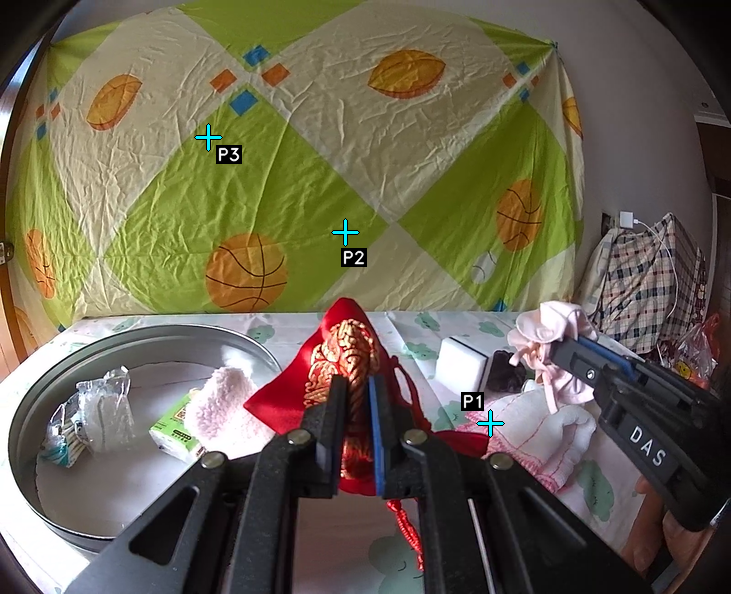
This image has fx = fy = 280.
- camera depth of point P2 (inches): 17.7
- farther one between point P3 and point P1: point P3
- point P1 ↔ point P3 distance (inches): 21.4
